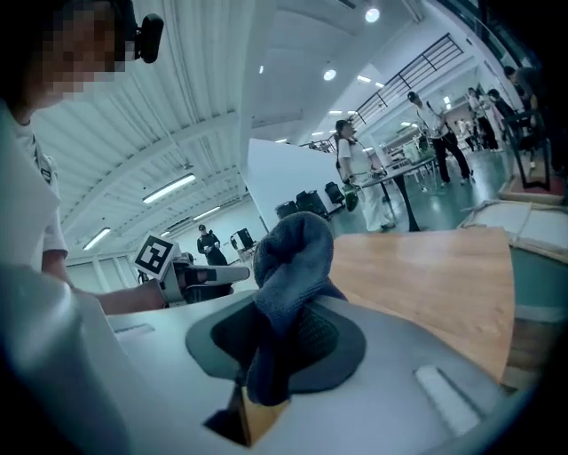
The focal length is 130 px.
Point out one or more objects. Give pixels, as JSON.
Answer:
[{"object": "cloth", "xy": [288, 267]}]

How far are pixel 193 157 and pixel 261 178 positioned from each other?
1860mm

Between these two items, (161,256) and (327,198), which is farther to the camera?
(327,198)

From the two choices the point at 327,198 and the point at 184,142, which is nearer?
the point at 184,142

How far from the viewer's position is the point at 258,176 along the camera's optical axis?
363.9 cm

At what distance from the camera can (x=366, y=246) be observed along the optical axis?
0.692 meters

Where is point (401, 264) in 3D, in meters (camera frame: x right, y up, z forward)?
(0.471, -0.155, 0.414)

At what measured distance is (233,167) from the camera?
3.514 m

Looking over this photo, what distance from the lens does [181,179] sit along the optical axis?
2.181 meters

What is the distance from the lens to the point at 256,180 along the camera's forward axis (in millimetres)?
3578

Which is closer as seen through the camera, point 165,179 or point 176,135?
point 176,135

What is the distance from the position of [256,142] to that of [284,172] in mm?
1408

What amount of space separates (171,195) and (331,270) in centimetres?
413.6

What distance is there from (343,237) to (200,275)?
1016 mm

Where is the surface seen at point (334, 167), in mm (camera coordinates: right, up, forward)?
(2201, 2413, 5198)

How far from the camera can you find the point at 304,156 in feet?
15.194

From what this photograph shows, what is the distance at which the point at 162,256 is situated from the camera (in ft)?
0.547

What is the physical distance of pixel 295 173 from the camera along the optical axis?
4.253 m
